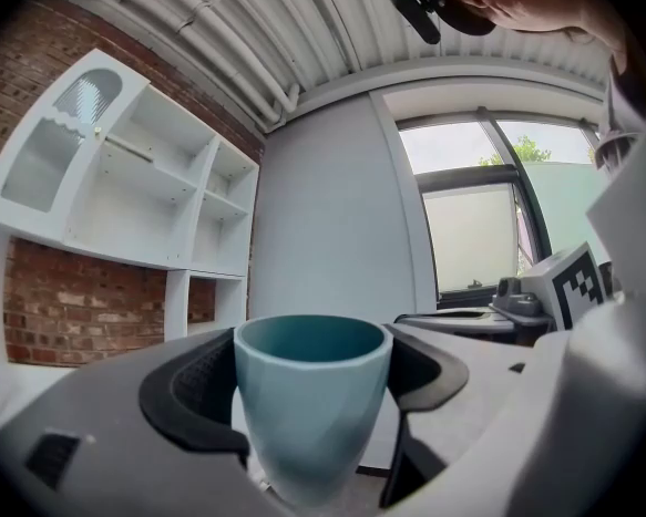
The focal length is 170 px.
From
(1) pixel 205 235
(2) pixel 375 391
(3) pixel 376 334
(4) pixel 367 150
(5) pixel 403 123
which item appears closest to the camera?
(2) pixel 375 391

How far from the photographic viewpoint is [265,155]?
4.404 ft

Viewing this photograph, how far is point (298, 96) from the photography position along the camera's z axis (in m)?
1.155

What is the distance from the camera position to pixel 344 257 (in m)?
0.915

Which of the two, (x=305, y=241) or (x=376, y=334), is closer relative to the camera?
(x=376, y=334)

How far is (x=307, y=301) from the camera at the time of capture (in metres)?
0.953

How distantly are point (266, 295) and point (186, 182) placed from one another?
81.0cm

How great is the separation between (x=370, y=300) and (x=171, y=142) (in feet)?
4.252

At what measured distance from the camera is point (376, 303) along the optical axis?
31.98 inches

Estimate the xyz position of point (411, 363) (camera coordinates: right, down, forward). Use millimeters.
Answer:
(46, 55, 74)

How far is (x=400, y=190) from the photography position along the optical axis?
840 millimetres

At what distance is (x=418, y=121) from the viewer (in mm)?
1128

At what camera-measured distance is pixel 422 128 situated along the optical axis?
1.123 meters

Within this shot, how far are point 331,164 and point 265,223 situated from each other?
2.093 feet

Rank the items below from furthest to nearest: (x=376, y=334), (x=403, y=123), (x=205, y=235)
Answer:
(x=403, y=123)
(x=205, y=235)
(x=376, y=334)

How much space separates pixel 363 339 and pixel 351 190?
38.58 inches

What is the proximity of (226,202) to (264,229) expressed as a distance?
0.525 meters

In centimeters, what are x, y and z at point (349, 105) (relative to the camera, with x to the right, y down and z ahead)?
(24.0, -126.8, 108.0)

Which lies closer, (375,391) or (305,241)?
(375,391)

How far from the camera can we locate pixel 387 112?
36.55 inches

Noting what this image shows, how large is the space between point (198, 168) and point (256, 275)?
770 mm

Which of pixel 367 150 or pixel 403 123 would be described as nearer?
pixel 367 150

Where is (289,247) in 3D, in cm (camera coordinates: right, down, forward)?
(-21.4, -7.1, 106.1)
